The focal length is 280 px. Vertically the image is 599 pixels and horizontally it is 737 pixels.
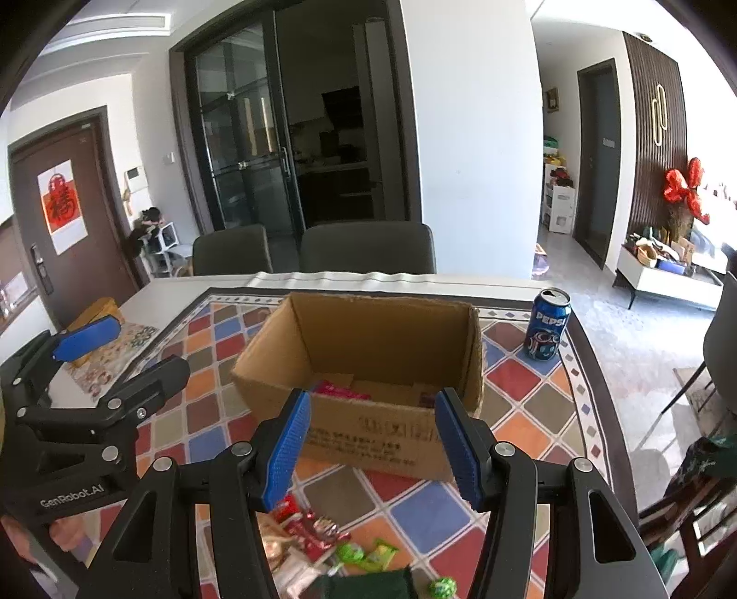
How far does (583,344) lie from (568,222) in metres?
3.242

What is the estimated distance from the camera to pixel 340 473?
11.84 inches

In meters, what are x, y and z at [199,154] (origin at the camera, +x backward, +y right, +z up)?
(-1.441, -1.186, 1.112)

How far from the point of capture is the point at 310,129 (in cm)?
301.4

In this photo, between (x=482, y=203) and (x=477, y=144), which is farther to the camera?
(x=482, y=203)

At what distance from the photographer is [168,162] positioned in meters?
1.414

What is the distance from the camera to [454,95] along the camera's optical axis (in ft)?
3.036

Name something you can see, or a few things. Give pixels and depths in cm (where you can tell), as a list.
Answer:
- open cardboard box [382, 437]: 23.0 cm
- blue Pepsi can [547, 330]: 36.6 cm
- pink packet [341, 392]

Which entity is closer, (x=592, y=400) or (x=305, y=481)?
(x=305, y=481)

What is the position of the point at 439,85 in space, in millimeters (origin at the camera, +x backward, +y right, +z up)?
(-909, 293, 1015)

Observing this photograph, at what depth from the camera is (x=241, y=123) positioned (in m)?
1.313

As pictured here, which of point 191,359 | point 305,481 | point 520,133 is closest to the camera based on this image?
point 305,481

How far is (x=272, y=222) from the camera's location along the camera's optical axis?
5.576ft

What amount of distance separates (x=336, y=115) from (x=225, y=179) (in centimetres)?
208.3

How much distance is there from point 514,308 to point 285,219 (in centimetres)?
153.0

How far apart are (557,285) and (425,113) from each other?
1.667 m

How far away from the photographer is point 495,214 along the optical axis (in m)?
1.214

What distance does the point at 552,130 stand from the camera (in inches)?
104.87
